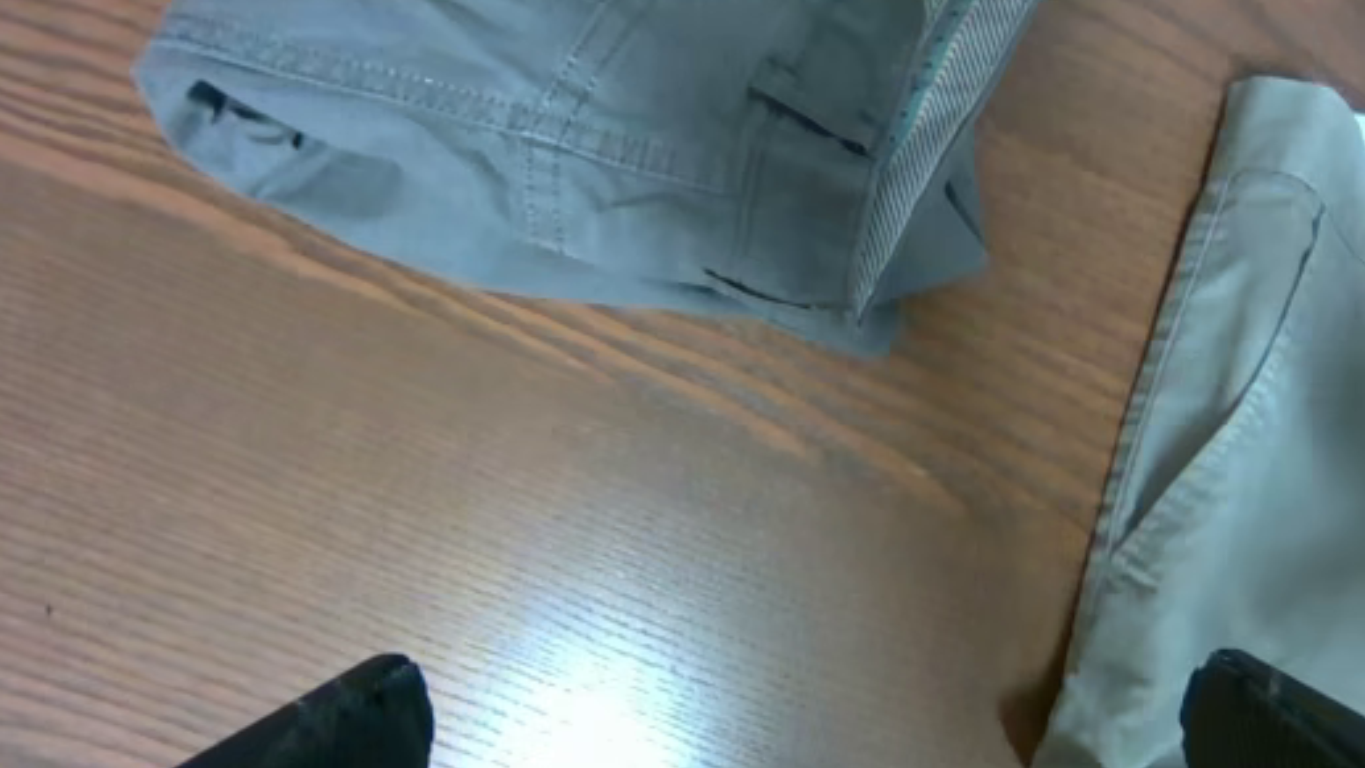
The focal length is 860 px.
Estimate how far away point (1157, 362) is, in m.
0.334
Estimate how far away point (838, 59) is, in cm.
28.9
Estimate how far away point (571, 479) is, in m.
0.311
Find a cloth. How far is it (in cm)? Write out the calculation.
Position in the image: (608, 112)
Edge pixels: (167, 134), (970, 134)
Size in the image = 970 - 167 = 803 px
Physical size ≈ 25.4 cm
Distance from the camera = focal length · physical size / size in the image = 860 · 25.4 / 803 = 27.2 cm
